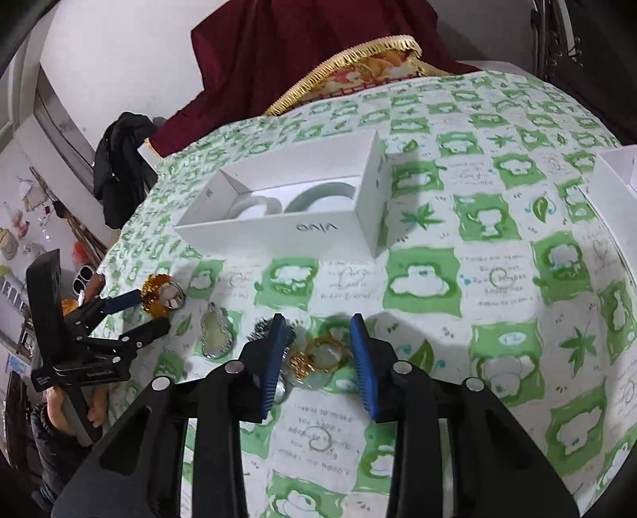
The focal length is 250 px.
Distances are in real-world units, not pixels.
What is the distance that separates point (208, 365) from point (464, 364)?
16.3 centimetres

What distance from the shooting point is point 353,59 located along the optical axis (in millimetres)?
309

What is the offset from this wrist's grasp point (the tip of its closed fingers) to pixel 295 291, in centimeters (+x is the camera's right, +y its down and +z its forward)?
(-1.5, -1.6, 3.4)

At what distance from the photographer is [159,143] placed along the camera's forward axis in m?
0.52

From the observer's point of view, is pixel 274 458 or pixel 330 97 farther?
pixel 330 97

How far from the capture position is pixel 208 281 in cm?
20.9

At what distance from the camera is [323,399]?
4.49 inches

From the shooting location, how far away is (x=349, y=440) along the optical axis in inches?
3.72

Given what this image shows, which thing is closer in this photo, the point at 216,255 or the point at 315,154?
the point at 315,154

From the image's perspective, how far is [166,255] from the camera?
0.908ft

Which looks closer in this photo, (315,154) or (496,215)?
(496,215)

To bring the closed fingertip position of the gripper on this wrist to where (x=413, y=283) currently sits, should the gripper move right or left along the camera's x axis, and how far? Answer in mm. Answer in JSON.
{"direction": "right", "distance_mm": 54}

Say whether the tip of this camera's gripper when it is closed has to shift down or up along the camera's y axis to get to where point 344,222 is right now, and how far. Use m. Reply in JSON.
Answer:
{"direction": "up", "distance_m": 0.057}

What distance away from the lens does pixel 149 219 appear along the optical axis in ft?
1.35

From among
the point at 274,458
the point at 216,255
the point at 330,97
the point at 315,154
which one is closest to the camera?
the point at 274,458

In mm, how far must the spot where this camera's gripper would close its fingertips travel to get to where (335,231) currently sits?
56

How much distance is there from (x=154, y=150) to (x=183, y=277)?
0.56 metres

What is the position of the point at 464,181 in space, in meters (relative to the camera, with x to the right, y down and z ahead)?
(0.114, -0.062, 0.157)

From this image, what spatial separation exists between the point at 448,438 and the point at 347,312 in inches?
3.58

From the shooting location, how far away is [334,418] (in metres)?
0.10

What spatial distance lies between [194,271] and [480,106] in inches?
15.35

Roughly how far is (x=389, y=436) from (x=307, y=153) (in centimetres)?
21.8

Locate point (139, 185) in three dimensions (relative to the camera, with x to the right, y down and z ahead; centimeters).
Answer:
(-82.1, -35.1, 87.4)

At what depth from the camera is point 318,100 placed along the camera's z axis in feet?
1.37

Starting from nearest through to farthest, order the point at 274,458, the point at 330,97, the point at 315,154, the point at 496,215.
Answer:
1. the point at 274,458
2. the point at 496,215
3. the point at 315,154
4. the point at 330,97

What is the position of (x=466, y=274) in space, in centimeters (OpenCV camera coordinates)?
(8.5, 0.8, 12.0)

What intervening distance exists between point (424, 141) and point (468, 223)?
11.5 cm
